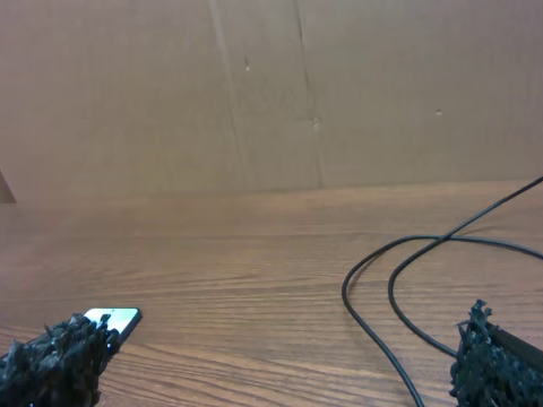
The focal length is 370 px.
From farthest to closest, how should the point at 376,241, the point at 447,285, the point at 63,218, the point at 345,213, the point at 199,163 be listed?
the point at 63,218 → the point at 199,163 → the point at 345,213 → the point at 376,241 → the point at 447,285

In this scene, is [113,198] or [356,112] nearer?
[356,112]

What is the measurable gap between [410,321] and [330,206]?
0.898ft

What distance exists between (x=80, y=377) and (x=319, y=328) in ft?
0.96

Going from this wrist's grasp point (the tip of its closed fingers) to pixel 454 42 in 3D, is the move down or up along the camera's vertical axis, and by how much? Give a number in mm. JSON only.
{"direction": "up", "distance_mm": 259}

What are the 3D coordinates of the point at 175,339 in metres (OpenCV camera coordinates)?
(-0.098, 0.140, 0.381)

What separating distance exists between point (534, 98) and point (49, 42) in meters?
0.85

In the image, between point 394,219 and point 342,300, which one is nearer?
point 342,300

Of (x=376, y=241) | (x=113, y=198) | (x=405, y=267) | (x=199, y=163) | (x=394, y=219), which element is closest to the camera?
(x=405, y=267)

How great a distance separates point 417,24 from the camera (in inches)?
19.81

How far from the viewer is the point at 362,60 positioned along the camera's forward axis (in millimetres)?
548

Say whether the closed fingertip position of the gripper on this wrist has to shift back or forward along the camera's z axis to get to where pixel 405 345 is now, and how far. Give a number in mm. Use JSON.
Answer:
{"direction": "forward", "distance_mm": 218}

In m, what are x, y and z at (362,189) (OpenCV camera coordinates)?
(0.156, -0.024, 0.622)

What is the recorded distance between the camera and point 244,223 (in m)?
0.59

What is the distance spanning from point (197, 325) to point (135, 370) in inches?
2.81

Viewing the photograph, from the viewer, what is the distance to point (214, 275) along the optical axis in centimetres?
47.4

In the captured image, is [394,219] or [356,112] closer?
[394,219]

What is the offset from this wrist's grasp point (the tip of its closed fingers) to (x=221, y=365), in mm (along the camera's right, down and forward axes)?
(-49, 114, 242)

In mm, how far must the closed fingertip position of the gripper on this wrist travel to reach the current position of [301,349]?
260

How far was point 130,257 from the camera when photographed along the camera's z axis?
566mm

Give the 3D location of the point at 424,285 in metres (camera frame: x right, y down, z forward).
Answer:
(0.160, 0.085, 0.375)

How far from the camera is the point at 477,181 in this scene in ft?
1.84

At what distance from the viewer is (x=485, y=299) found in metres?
0.34

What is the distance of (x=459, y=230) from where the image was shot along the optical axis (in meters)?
0.45

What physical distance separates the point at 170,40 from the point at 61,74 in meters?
0.27

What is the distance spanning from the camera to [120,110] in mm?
736

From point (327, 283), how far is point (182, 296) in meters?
0.17
